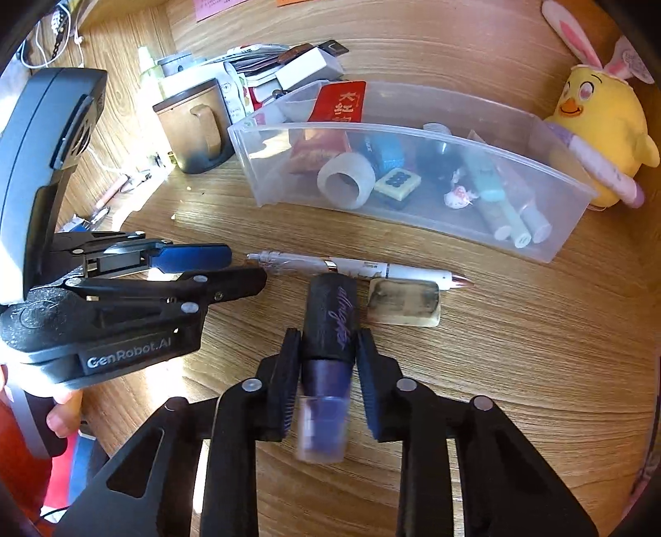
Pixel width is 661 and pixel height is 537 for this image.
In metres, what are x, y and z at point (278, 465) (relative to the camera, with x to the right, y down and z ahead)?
(-0.022, 0.090, 0.094)

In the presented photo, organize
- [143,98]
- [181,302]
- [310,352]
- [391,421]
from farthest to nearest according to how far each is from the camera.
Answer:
1. [143,98]
2. [310,352]
3. [181,302]
4. [391,421]

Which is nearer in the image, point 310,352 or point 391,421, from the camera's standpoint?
point 391,421

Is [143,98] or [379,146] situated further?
[143,98]

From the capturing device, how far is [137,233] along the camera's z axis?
138 mm

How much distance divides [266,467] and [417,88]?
13.06 inches

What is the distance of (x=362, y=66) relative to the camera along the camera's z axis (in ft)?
0.92

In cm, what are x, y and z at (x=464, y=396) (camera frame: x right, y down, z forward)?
(6.9, 6.1, 10.3)

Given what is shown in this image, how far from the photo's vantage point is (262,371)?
8.7cm

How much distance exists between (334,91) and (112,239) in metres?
0.25

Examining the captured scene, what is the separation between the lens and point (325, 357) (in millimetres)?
104

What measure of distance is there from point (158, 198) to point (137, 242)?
0.671ft

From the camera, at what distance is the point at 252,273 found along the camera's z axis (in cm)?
14.4

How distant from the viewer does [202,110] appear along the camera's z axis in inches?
7.97

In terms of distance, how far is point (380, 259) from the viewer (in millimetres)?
164

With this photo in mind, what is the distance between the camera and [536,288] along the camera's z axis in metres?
0.13

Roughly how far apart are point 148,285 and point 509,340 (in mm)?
182
